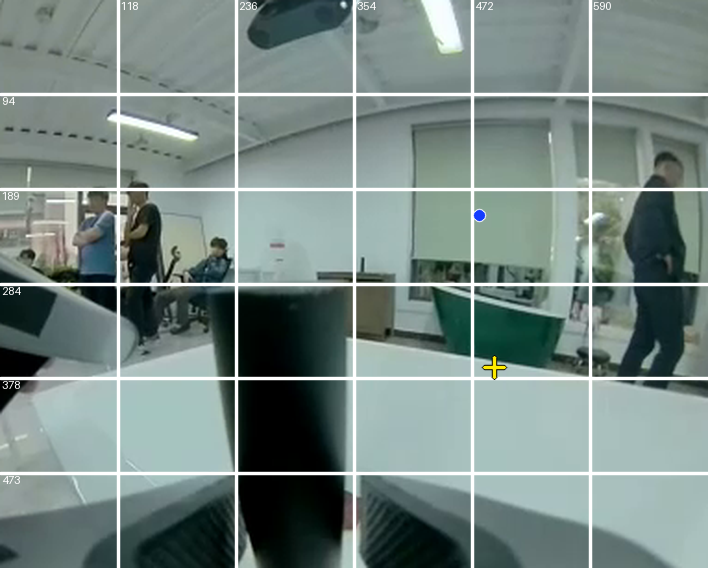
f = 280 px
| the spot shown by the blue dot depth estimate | 10 feet |
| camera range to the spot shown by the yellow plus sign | 2 feet |
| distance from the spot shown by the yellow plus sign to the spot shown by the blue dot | 9 feet |
